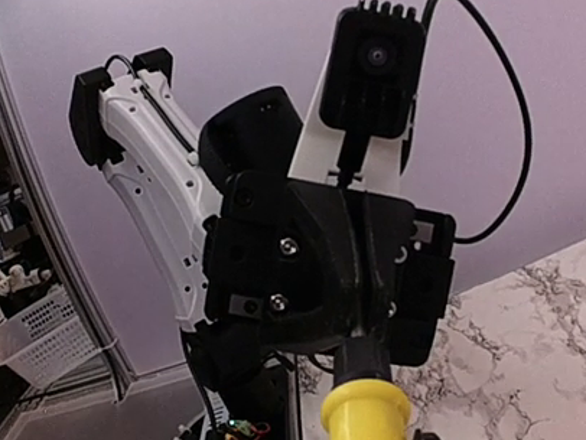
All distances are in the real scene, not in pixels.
how far is it the point at (315, 166) to the point at (49, 290)
Round it.
About 45 inches.
What is the true 3D distance from the point at (162, 238) to the point at (547, 218)? Round it.
About 24 inches.
In this image, which is closer: the point at (315, 166) or the point at (573, 84)?
The point at (315, 166).
Which object has the greater depth, the point at (162, 238) or the point at (547, 218)?
The point at (547, 218).
Which lies at the greater depth: the point at (132, 322) or the point at (186, 308)?
The point at (132, 322).
